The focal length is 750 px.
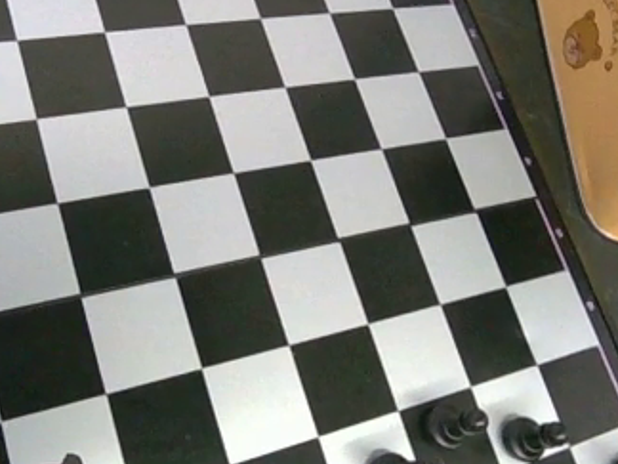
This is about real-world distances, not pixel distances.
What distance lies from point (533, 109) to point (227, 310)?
0.189m

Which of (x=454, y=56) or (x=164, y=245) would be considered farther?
(x=454, y=56)

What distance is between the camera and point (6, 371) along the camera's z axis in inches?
8.52

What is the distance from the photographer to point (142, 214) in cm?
25.0

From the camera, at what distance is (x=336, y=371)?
0.255m

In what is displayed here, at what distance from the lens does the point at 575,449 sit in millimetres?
280

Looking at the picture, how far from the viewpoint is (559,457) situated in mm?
276

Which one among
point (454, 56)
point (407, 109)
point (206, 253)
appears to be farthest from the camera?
point (454, 56)

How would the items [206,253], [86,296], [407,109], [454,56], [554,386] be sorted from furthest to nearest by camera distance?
[454,56] > [407,109] > [554,386] > [206,253] > [86,296]

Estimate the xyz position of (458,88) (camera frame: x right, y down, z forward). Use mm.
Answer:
(63, -60, 323)

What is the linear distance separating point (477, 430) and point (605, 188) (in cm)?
13.3

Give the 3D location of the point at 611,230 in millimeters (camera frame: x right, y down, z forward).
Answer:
(133, -1, 341)

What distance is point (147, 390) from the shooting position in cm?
23.0

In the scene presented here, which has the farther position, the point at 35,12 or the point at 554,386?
the point at 554,386

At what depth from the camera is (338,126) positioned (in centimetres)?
29.3

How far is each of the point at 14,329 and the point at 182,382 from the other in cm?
5.4

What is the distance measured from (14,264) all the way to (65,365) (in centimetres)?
3.6

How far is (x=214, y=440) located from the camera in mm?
232

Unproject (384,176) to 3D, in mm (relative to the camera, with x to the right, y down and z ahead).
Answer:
(29, -21, 292)

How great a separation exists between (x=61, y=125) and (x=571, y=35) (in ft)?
0.788

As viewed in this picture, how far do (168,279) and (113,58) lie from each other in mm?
85

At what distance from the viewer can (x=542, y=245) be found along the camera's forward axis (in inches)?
12.17
